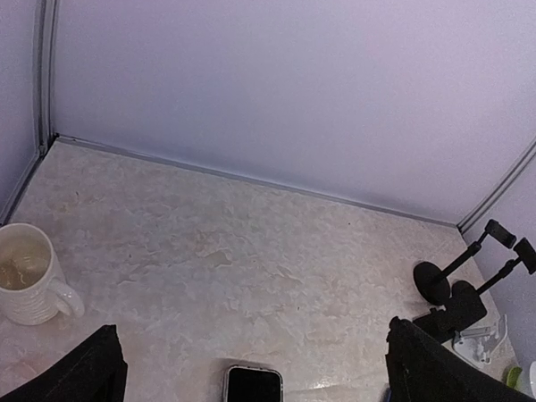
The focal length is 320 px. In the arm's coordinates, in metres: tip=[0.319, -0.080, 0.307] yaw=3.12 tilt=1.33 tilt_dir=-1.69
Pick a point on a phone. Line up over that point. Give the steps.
Phone: at (247, 384)
Spot straight below the gripper: below the image
Error right in the image: about 0.101 m
Error up in the image: about 0.056 m
Image right, in the arm's axes = (cos(yaw), sin(yaw)) = (cos(3.12), sin(3.12)) = (-1.000, 0.022)
Image up, in the arm's axes = (-sin(yaw), cos(yaw)) = (-0.022, -1.000)
Move = error right * image right + error up * image up = 0.101 * (-1.000, 0.022) + 0.056 * (-0.022, -1.000) = (-0.102, -0.054) m
Target = tip + move = (0.319, -0.080) + (-0.102, -0.054) = (0.217, -0.134) m
Distance to move = sqrt((-0.102)^2 + (-0.054)^2) = 0.115 m
Lined up already (within 0.02 m)? 0.115 >= 0.02, so no
